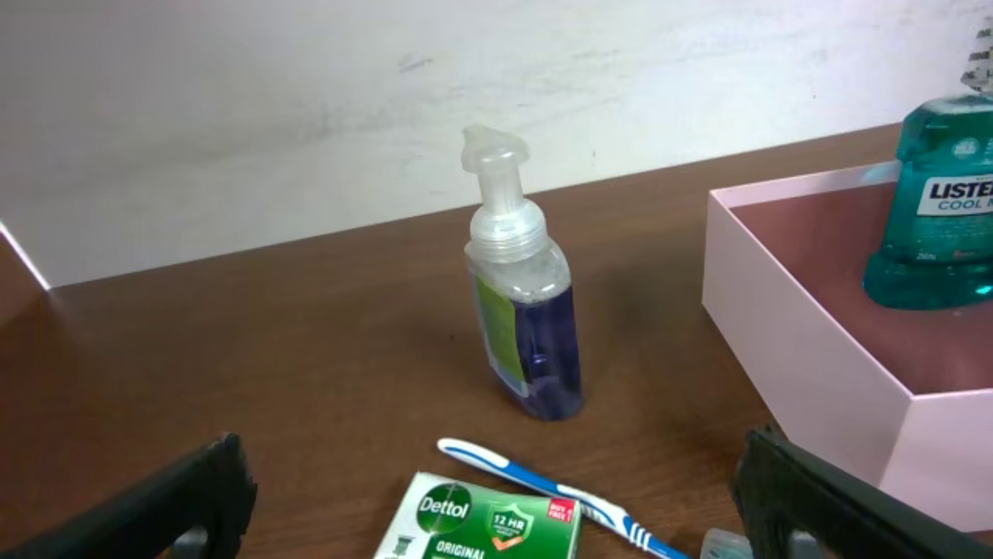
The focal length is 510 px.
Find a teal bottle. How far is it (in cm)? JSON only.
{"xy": [928, 272], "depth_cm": 32.3}
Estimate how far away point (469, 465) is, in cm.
30.0
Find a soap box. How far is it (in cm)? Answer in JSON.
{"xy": [460, 520], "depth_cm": 23.5}
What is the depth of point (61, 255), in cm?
62.2
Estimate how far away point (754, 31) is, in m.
0.548
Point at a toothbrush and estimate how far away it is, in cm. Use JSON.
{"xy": [463, 451], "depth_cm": 29.6}
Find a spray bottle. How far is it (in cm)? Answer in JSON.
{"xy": [518, 266], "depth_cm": 26.0}
